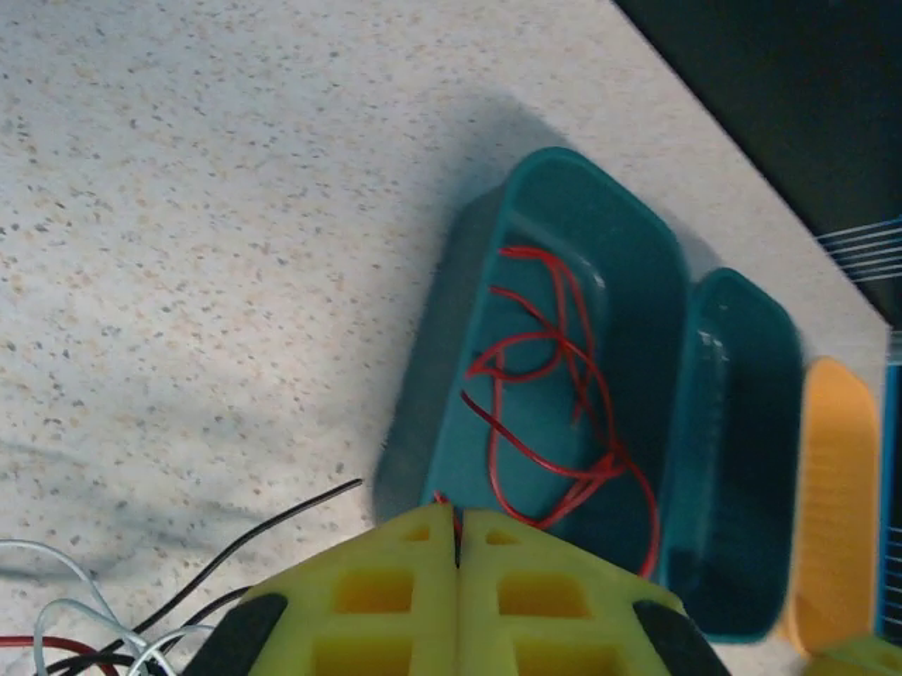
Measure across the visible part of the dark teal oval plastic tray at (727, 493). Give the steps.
Actual span ≈ 24.2 cm
Edge pixels: (715, 640), (748, 283)
Apparent span = √((748 - 715)² + (640 - 283)²) = 359 px
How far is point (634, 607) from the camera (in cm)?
6.1
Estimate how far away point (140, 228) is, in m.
0.230
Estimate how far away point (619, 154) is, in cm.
42.4
